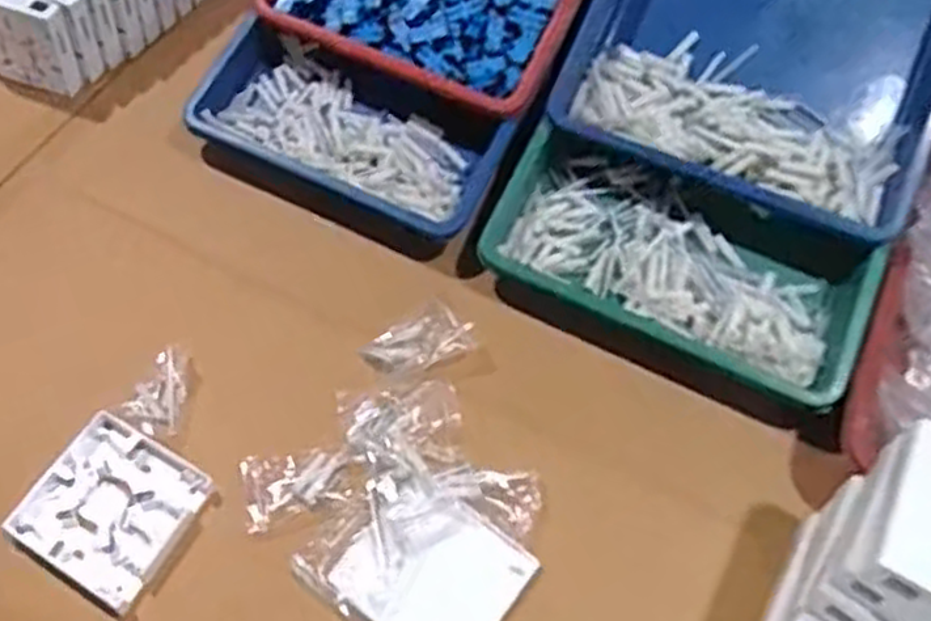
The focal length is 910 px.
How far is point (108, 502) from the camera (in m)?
0.52
